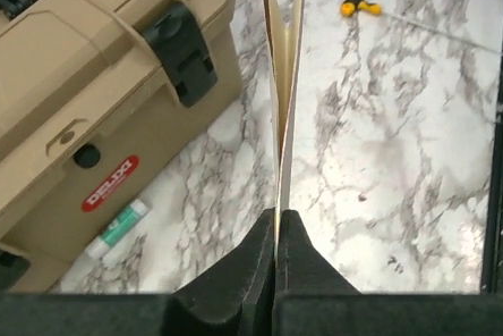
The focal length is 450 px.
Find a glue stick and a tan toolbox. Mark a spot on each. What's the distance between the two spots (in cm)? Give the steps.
Glue stick: at (130, 216), depth ≈ 51.7 cm
Tan toolbox: at (87, 59), depth ≈ 37.6 cm
Difference across the image ≈ 15.0 cm
Depth difference = 51.7 − 37.6 = 14.1 cm
Distance = √(difference across the image² + depth difference²) = √(15.0² + 14.1²) = 20.6 cm
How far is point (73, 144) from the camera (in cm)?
37.4
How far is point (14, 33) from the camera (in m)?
0.384
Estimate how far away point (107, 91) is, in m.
0.388
